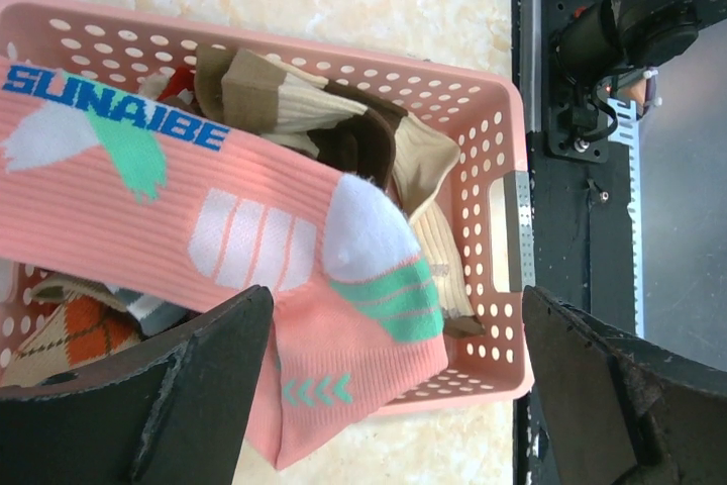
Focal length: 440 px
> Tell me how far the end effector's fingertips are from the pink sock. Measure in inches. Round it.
roughly 5 in
